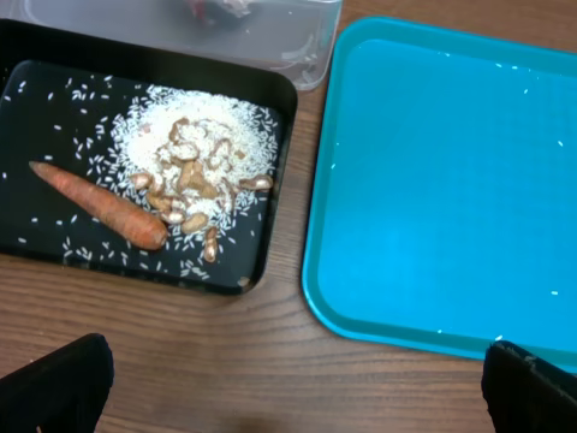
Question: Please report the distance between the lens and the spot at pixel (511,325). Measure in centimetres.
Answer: approx. 31.9 centimetres

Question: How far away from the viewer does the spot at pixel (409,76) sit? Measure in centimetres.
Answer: approx. 37.6 centimetres

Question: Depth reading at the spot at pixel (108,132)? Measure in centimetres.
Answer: approx. 34.2 centimetres

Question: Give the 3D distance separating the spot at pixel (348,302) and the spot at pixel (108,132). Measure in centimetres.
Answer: approx. 25.0 centimetres

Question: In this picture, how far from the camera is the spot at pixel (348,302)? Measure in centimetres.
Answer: approx. 31.8 centimetres

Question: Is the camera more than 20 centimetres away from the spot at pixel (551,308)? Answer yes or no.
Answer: yes

